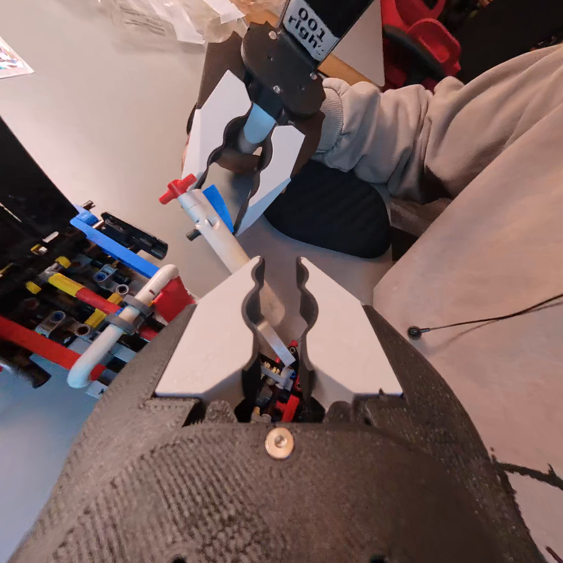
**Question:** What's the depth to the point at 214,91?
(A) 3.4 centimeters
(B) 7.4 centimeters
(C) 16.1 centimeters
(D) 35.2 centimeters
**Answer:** (C) 16.1 centimeters

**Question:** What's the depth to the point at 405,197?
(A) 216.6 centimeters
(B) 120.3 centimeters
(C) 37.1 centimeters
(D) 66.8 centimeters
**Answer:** (C) 37.1 centimeters

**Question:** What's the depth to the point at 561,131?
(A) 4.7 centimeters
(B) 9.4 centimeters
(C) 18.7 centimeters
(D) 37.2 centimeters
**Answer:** (C) 18.7 centimeters

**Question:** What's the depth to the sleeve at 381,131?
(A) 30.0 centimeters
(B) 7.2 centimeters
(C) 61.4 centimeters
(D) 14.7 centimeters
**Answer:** (A) 30.0 centimeters

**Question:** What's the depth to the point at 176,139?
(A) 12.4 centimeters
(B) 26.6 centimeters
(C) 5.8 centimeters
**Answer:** (B) 26.6 centimeters

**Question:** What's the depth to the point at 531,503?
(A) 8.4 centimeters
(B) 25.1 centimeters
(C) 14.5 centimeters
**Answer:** (C) 14.5 centimeters

